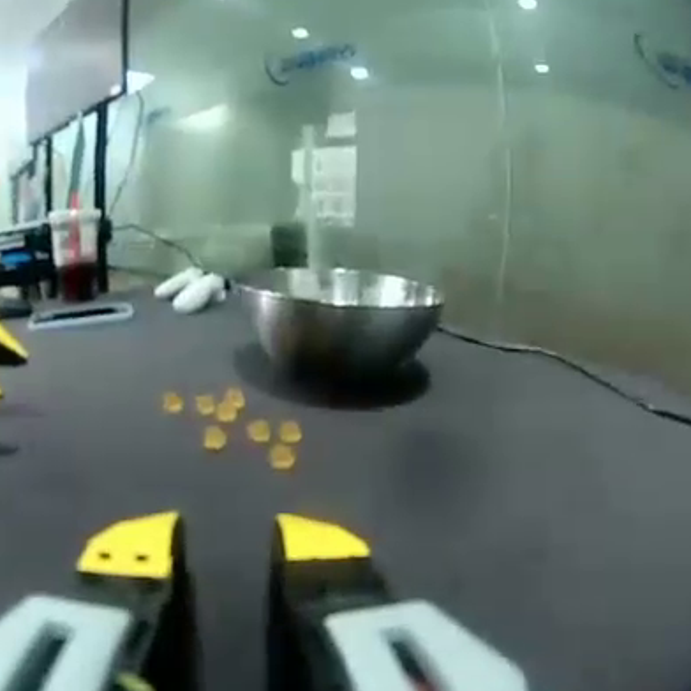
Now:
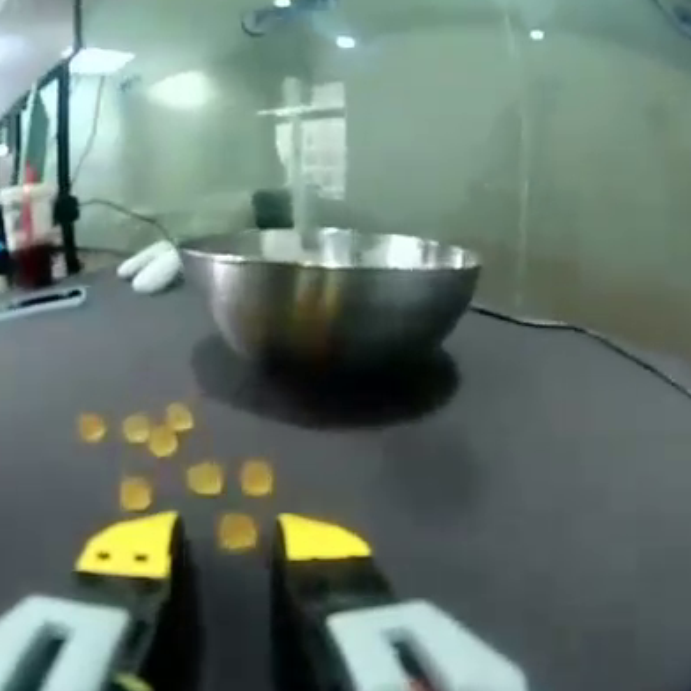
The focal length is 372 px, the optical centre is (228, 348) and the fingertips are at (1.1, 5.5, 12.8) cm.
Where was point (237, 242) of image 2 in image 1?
[271, 280]
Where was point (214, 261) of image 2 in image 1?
[261, 296]
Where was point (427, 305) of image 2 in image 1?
[405, 333]
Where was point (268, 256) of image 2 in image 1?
[295, 293]
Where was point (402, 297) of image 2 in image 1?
[388, 327]
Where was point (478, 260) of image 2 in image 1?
[443, 298]
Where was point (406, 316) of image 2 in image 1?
[390, 340]
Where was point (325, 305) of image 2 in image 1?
[338, 330]
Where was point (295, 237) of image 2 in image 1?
[313, 276]
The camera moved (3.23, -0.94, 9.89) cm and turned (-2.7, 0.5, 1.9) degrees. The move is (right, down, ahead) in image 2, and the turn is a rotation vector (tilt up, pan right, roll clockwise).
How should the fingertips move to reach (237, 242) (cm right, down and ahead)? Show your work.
In image 1: (271, 280)
Lens distortion: small
Without the rotation = (271, 280) rotated by (2.7, -0.5, -1.9) degrees = (266, 260)
Shift in x = 266 - 237 = 29 px
Pixels from centre = 266 - 228 = 38 px
Depth = (focal length × move right - pixels from centre × move ahead) / shift = (372 × 3.23 - 38 × 9.89) / 29 = (1201.56 - 375.82) / 29 = 825.74 / 29 = 28.5 cm
Right of the camera ≈ 0.7 cm
Down from the camera ≈ -8.3 cm
Offset = (right, down, depth) - fingertips = (0.7, -8.3, 28.5) - (1.1, 5.5, 12.8) = (-0.4, -13.8, 15.7) cm
Would closing now pinch that exact spot? no
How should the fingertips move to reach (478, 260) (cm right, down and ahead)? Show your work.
In image 1: (443, 298)
Lens distortion: too large to triangulate
Depth ≈ 19.6 cm
Right of the camera ≈ 16.2 cm
Down from the camera ≈ -5.7 cm
Offset = (right, down, depth) - fingertips = (16.2, -5.7, 19.6) - (1.1, 5.5, 12.8) = (15.1, -11.2, 6.8) cm
Would closing now pinch that exact spot? no
